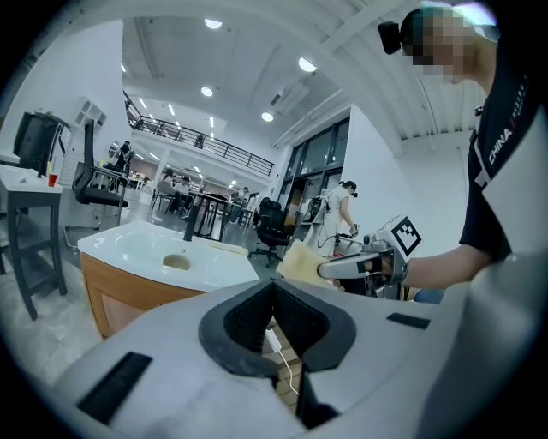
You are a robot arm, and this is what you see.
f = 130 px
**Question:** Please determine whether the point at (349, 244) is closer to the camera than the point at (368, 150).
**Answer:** yep

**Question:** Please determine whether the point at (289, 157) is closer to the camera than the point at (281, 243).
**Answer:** nope

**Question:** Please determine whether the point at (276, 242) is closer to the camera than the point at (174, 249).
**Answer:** nope

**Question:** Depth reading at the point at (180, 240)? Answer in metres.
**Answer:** The estimated depth of the point at (180, 240) from the camera is 0.54 m.

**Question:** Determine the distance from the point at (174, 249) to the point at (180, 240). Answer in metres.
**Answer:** In the real scene, the point at (174, 249) and the point at (180, 240) are separated by 0.06 m, point to point.

